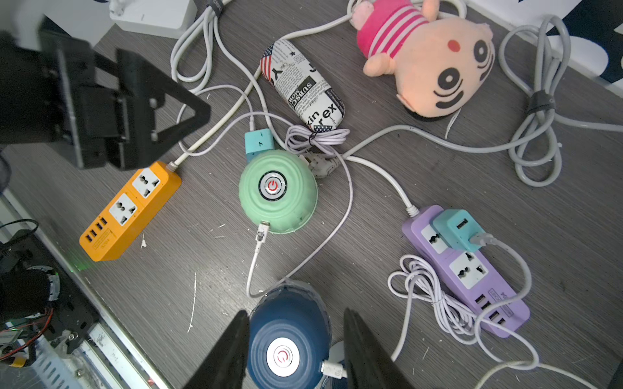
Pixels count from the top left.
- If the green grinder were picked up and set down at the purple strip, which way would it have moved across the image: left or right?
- right
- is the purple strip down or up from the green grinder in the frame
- down
